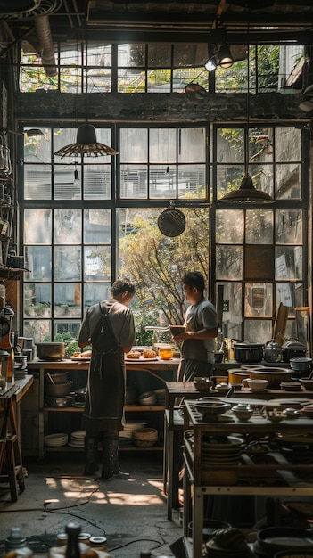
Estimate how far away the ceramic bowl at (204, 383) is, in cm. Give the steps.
Endpoints: (193, 384), (212, 384)
Actual span ≈ 15.2 cm
Span in pixels = 212 - 193 = 19 px
Focal length ≈ 680 px
Distance from the camera = focal length * actual span / span in pixels = 680 * 15.2 / 19 = 544.0 cm
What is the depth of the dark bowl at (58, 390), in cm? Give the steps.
Endpoints: (44, 391), (71, 388)
Actual span ≈ 30.0 cm
Span in pixels = sqrt((71 - 44)^2 + (391 - 388)^2) = 27 px
Distance from the camera = focal length * actual span / span in pixels = 680 * 30.0 / 27 = 755.6 cm
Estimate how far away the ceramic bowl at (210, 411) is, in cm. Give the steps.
Endpoints: (194, 406), (231, 407)
Actual span ≈ 20.1 cm
Span in pixels = sqrt((231 - 194)^2 + (407 - 406)^2) = 37 px
Distance from the camera = focal length * actual span / span in pixels = 680 * 20.1 / 37 = 369.4 cm
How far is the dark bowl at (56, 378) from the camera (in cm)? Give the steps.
Endpoints: (44, 378), (68, 377)
Actual span ≈ 26.4 cm
Span in pixels = sqrt((68 - 44)^2 + (378 - 377)^2) = 24 px
Distance from the camera = focal length * actual span / span in pixels = 680 * 26.4 / 24 = 748.0 cm
